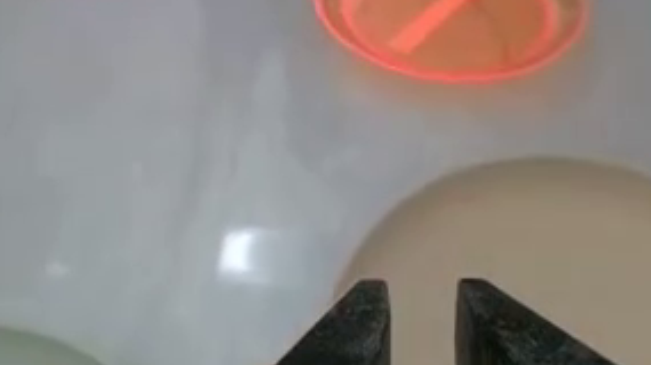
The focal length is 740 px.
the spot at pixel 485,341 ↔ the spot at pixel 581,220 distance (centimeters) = 26.2
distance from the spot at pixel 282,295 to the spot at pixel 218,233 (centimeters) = 4.4
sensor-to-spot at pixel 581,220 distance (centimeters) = 32.9
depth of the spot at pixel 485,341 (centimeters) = 8.6
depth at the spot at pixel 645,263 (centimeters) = 31.8
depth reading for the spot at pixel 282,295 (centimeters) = 31.8
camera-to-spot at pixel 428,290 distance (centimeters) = 31.1
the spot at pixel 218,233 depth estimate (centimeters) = 33.7
